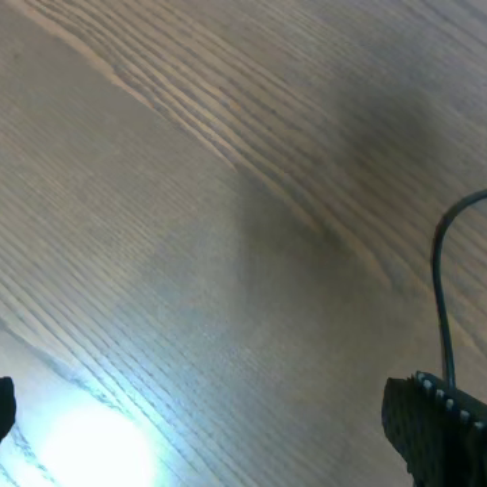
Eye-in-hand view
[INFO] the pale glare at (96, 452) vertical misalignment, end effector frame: Down: 184 millimetres
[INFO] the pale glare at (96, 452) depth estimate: 295 millimetres
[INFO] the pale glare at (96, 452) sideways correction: Left: 70 millimetres
